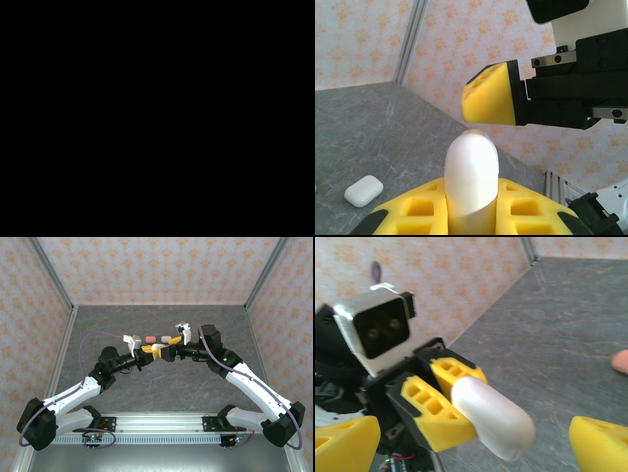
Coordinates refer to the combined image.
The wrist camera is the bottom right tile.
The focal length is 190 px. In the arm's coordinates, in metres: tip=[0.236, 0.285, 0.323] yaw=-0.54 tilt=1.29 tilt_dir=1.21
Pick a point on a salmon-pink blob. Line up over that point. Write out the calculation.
Salmon-pink blob: pixel (621, 362)
Spot straight below the gripper: (498, 442)
Gap right in the picture ~ 0.144 m
Gap up in the picture ~ 0.194 m
Picture right, in the arm's axes = (cos(yaw), sin(yaw)) = (cos(-0.54), sin(-0.54)) = (0.858, -0.514)
Picture up, in the arm's axes = (-sin(yaw), cos(yaw)) = (0.514, 0.858)
Move = gap right * picture right + gap up * picture up = 0.144 * (0.858, -0.514) + 0.194 * (0.514, 0.858) = (0.223, 0.092) m
Target = tip + move = (0.236, 0.285) + (0.223, 0.092) = (0.459, 0.377) m
Length of the move = sqrt(0.223**2 + 0.092**2) = 0.241 m
Already lined up (within 0.02 m)? 0.241 >= 0.02, so no
